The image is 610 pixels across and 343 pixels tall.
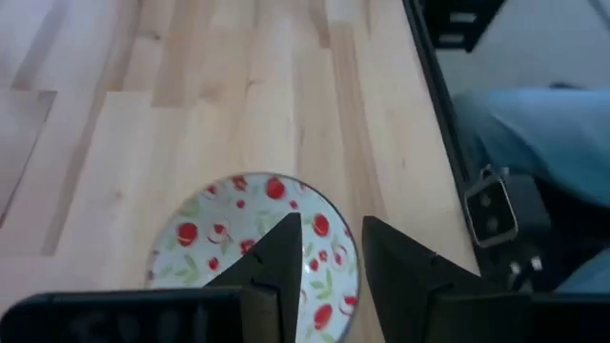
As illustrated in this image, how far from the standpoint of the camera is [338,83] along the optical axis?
38.2 cm

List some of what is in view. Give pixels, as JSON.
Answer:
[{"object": "speckled bowl", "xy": [229, 229]}]

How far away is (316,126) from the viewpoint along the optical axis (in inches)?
13.60

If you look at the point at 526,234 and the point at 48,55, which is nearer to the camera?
the point at 526,234

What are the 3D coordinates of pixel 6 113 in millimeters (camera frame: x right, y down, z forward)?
(-307, -62, 312)

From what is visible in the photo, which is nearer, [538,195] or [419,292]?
[419,292]

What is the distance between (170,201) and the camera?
28.1 cm

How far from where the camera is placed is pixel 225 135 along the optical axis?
0.328 metres

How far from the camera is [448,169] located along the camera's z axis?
326 millimetres

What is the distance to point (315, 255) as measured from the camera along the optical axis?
23.1 cm

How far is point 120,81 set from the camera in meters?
0.350

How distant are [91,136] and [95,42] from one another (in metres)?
0.149

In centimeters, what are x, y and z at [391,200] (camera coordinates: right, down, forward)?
(8.2, 2.5, 30.4)

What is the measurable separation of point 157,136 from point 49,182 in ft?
0.332

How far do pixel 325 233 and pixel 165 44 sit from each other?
322 mm

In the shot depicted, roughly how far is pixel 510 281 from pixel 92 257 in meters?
0.322

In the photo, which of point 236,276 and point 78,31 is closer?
point 236,276

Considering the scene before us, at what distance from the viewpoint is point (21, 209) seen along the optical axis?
0.262 meters
